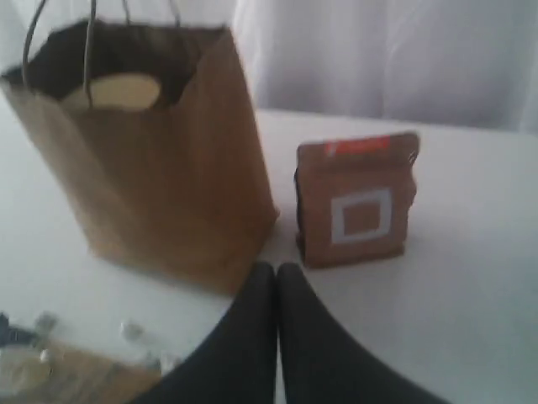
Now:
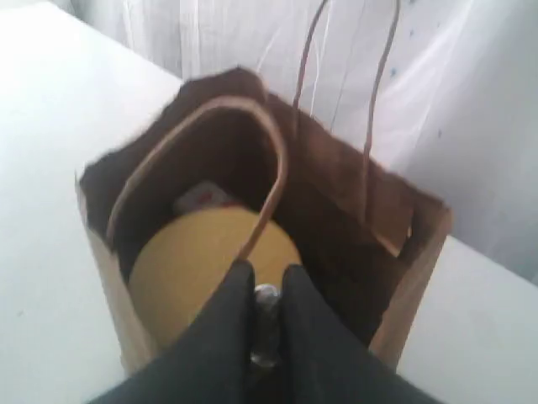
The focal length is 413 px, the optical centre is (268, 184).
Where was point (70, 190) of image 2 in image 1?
out of view
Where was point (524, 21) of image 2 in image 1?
out of view
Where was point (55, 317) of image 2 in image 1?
out of view
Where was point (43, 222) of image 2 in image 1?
out of view
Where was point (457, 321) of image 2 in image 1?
hidden
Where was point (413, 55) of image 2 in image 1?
out of view
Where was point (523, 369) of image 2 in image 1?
hidden
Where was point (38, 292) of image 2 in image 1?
out of view
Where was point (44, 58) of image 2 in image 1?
out of view
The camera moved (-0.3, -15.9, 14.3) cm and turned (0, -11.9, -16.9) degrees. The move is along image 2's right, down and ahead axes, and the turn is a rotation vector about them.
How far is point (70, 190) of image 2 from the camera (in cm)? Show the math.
In image 1: out of view, so can't triangulate
Estimated depth ≈ 62.3 cm
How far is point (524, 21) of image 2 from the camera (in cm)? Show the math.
In image 1: out of view, so can't triangulate
Estimated depth ≈ 51.3 cm
